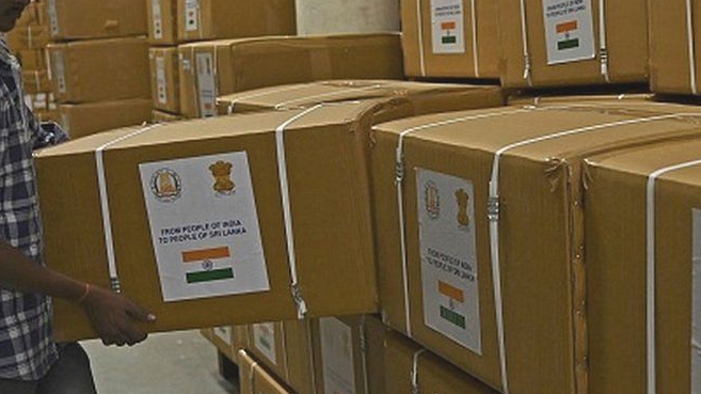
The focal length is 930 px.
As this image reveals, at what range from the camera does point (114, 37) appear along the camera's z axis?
21.0ft

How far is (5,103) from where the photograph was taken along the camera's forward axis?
1643 millimetres

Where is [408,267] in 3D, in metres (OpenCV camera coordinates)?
(0.10, 0.12, 1.63)

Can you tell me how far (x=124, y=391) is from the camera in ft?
12.3

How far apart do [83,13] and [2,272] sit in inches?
199

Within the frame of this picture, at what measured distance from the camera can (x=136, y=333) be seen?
5.48 ft

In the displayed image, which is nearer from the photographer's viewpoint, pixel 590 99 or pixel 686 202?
pixel 686 202

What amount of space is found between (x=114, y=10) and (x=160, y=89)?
1.49m

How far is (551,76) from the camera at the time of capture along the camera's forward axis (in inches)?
90.3

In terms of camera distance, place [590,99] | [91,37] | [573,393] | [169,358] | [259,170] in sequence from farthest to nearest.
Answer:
[91,37]
[169,358]
[590,99]
[259,170]
[573,393]

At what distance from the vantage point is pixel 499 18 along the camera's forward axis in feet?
8.08

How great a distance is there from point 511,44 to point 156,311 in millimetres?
1214

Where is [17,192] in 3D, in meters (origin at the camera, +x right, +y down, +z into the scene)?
(-0.59, -0.01, 1.63)

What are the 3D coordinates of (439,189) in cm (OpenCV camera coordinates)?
(14, -1, 150)

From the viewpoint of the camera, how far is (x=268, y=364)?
2.76 m

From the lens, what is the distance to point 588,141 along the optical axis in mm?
1333

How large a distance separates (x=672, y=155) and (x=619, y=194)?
0.32ft

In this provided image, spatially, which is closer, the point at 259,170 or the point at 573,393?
the point at 573,393

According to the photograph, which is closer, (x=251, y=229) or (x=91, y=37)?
(x=251, y=229)

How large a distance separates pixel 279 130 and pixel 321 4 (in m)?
2.54

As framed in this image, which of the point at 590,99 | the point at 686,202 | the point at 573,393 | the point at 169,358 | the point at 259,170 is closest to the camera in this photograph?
the point at 686,202

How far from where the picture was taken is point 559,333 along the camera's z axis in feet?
4.13

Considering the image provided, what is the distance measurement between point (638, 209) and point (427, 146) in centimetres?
46
